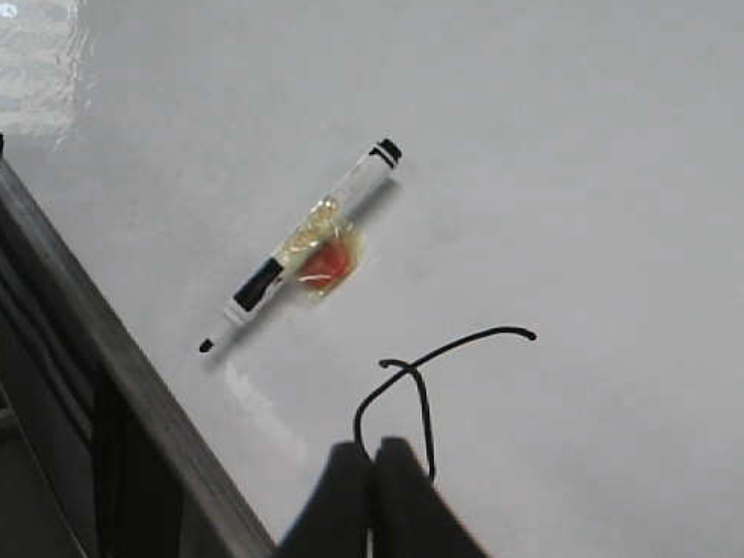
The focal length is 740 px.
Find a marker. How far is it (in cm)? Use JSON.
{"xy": [380, 159], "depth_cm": 38.7}
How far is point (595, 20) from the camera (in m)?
0.382
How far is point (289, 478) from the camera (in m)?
0.335
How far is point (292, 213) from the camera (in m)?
0.399
